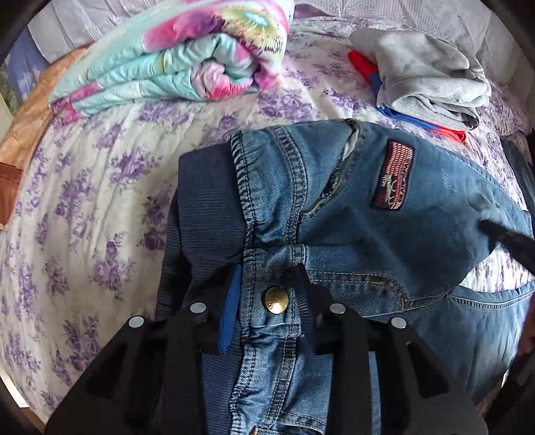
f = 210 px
Query: Looking at the brass button, how wide is it, in cm? Return JSON.
Result: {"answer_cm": 1.4}
Query: Between the brass button and the floral bedspread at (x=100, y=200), what's closest to the camera? Return JSON.
Result: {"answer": "brass button"}
